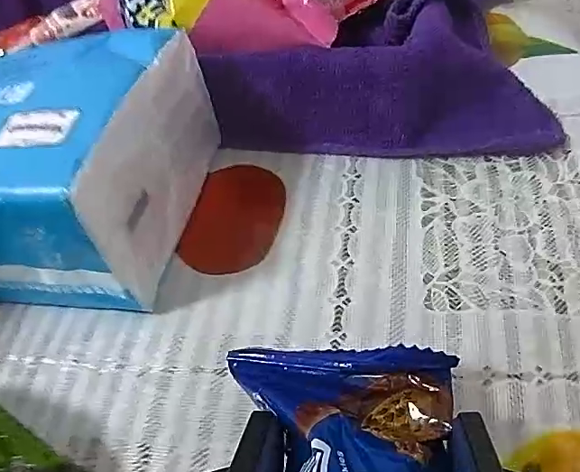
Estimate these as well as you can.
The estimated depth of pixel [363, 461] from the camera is 97 mm.
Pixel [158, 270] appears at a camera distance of 173 mm.
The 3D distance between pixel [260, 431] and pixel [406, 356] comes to 37 mm.
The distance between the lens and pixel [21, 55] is 187 mm.
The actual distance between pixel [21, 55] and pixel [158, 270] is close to 102 mm.
